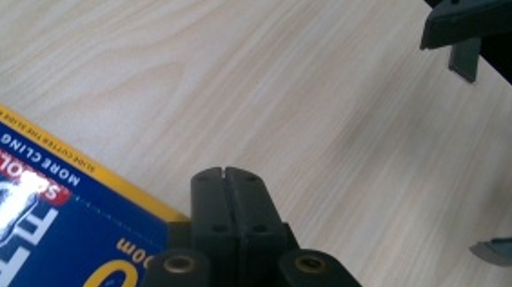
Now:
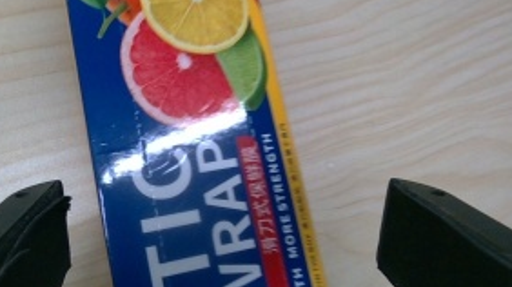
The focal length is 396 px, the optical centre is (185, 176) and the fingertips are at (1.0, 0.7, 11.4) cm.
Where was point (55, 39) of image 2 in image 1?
out of view
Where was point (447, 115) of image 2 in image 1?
[61, 43]
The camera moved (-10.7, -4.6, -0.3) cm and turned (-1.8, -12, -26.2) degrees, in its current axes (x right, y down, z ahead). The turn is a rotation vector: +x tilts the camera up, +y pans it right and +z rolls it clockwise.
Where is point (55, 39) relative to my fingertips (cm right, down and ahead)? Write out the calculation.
Match in image 1: out of view, so can't triangulate
Depth by eye ≈ 14.3 cm
Right of the camera = (x - centre x) · depth / focal length = (55 - 185) · 14.3 / 396 = -4.7 cm
Down from the camera = (y - centre y) · depth / focal length = (39 - 176) · 14.3 / 396 = -4.9 cm
Offset = (right, down, depth) - fingertips = (-4.7, -4.9, 14.3) - (1.0, 0.7, 11.4) = (-5.7, -5.6, 2.9) cm
Between the fingers? no
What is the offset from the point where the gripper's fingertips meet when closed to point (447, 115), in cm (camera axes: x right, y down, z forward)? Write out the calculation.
Match in image 1: (61, 43)
Lens distortion: small
Without the rotation = (61, 43) rotated by (1.8, 12, 26.2) degrees = (216, 11)
Disparity in x = 216 - 447 = -231 px
Pixels from centre = 216 - 185 = 31 px
Depth = (focal length · move right - pixels from centre · move ahead) / disparity = (396 · (-10.7) - 31 · (-0.3)) / (-231) = (-4237.2 - (-9.3)) / (-231) = -4227.9 / (-231) = 18.3 cm
Right of the camera = (x - centre x) · depth / focal length = (447 - 185) · 18.3 / 396 = 12.1 cm
Down from the camera = (y - centre y) · depth / focal length = (115 - 176) · 18.3 / 396 = -2.8 cm
Offset = (right, down, depth) - fingertips = (12.1, -2.8, 18.3) - (1.0, 0.7, 11.4) = (11.1, -3.5, 6.9) cm
Between the fingers? no
